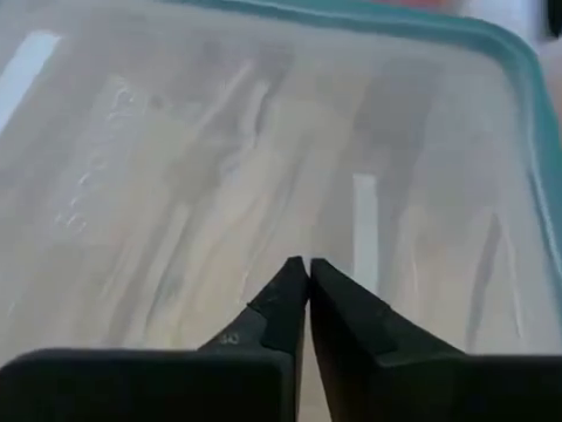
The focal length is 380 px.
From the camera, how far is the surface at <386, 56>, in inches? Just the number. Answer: 8.7
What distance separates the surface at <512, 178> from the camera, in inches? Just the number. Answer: 7.8
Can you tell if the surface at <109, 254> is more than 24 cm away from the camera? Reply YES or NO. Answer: NO
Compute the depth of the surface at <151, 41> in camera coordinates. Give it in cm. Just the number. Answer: 20.9
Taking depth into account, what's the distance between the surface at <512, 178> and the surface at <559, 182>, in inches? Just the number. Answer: 1.0
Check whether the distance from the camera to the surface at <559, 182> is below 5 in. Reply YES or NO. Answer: NO
